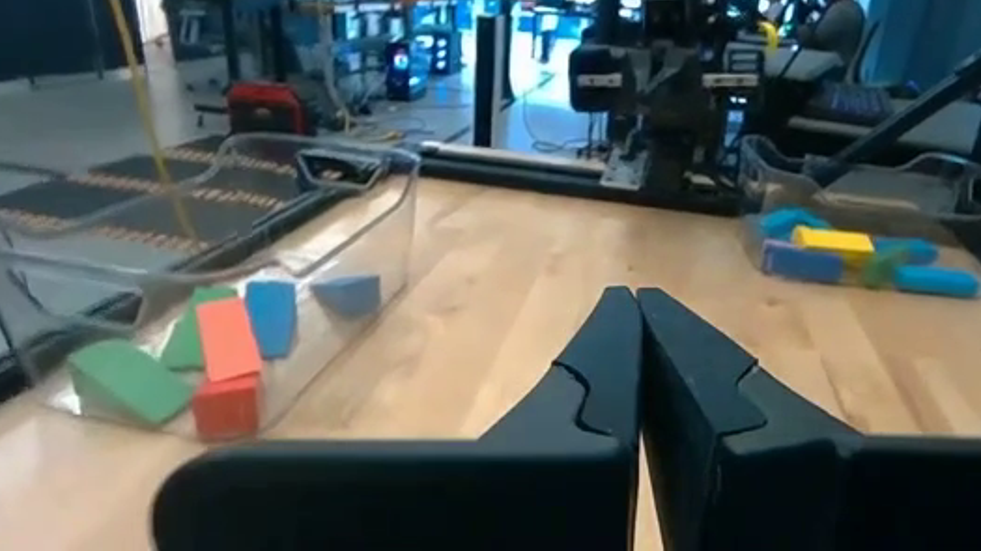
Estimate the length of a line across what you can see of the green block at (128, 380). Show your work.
Physical span ≈ 6.8 cm
Opposite edges: (70, 364), (189, 397)
Span in the image = √((189 − 70)² + (397 − 364)²) = 123 px
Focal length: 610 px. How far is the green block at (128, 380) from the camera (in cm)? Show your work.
Depth = focal length × physical span / span in the image = 610 × 6.8 / 123 = 33.7 cm
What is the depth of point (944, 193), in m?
0.748
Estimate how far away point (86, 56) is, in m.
4.438
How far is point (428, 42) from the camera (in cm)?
510.0
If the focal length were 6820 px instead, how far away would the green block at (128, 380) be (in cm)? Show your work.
Depth = focal length × physical span / span in the image = 6820 × 6.8 / 123 = 377.0 cm
